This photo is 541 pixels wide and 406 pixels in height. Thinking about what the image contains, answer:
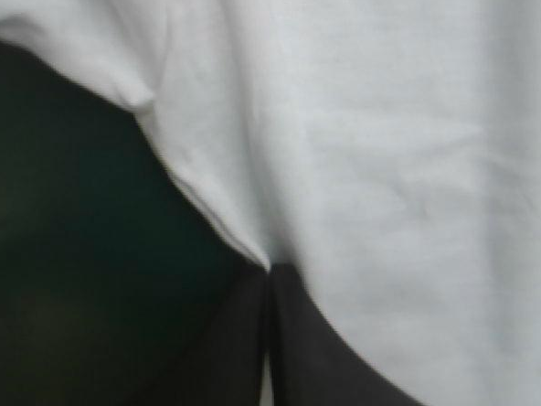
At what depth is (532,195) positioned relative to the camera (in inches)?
5.05

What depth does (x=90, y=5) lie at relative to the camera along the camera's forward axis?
0.10 meters

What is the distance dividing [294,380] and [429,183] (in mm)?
74

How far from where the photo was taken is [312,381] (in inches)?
2.73

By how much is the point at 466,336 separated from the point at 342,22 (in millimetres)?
98

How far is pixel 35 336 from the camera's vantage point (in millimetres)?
117

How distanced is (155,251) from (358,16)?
0.08m

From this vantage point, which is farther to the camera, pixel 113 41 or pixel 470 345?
pixel 470 345

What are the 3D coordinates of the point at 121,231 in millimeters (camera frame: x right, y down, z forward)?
(-37, 7, 114)

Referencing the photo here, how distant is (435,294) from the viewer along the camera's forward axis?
0.13 meters

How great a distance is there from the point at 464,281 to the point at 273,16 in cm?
9.2

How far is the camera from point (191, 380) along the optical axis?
69 mm

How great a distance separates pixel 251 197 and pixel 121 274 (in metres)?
0.04

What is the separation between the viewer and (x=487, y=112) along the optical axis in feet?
0.41

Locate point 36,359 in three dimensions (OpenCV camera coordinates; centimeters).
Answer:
(-6.0, 4.0, 11.9)

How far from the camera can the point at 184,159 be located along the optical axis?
11.0 centimetres

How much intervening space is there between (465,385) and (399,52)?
0.10 m

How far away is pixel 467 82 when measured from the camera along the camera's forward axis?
121mm

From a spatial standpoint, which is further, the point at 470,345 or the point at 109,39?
the point at 470,345

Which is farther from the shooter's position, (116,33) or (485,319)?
(485,319)

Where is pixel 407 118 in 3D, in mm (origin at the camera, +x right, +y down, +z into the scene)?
(36, -22, 119)
